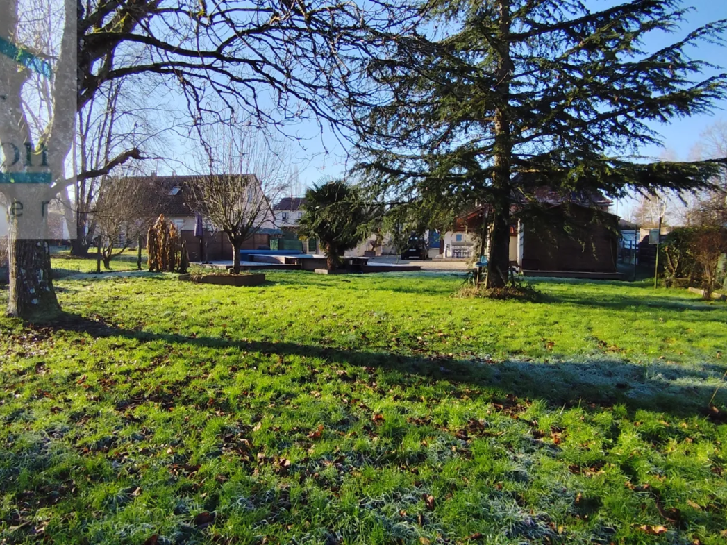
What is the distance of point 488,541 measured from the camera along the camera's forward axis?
225 centimetres

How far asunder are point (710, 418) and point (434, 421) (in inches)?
101

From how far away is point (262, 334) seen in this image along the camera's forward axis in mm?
6190

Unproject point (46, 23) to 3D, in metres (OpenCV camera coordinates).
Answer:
(-4.60, -3.62, 5.91)

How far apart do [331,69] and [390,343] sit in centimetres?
364

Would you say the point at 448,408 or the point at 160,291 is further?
the point at 160,291

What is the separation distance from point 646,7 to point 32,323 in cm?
1299

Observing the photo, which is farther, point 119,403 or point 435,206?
point 435,206

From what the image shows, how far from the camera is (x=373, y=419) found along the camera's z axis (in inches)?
141

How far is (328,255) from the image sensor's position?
1802 centimetres

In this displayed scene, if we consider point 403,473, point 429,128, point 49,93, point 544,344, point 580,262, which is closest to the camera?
point 403,473

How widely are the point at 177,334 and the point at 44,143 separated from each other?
148 inches

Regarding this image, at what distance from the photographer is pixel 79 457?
9.59 feet

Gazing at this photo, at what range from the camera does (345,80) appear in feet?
14.6

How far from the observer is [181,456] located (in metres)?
2.99

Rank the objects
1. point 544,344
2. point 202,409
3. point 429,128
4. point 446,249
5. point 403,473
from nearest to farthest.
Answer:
point 403,473 → point 202,409 → point 544,344 → point 429,128 → point 446,249

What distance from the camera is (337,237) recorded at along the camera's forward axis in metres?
16.7

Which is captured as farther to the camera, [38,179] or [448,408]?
[38,179]

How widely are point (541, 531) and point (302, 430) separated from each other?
1888 millimetres

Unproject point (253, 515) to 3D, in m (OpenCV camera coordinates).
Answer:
(-0.65, 1.45, 2.41)

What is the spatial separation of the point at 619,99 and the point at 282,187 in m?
11.2

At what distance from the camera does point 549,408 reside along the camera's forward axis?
12.6 feet

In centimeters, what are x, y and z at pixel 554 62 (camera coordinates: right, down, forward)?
(406, -447, 850)
